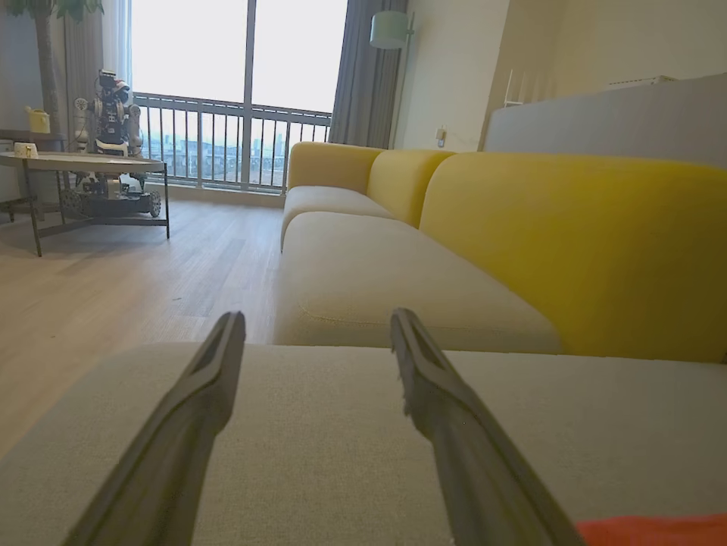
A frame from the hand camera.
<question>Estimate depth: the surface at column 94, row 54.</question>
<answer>Approx. 296.4 centimeters</answer>
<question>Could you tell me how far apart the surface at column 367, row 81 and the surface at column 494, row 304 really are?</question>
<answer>Approx. 322.2 centimeters</answer>
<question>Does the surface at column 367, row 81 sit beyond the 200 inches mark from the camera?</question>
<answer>No</answer>
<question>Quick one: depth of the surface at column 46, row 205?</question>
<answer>Approx. 219.5 centimeters</answer>
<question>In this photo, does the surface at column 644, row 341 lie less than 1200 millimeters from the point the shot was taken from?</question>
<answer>Yes</answer>
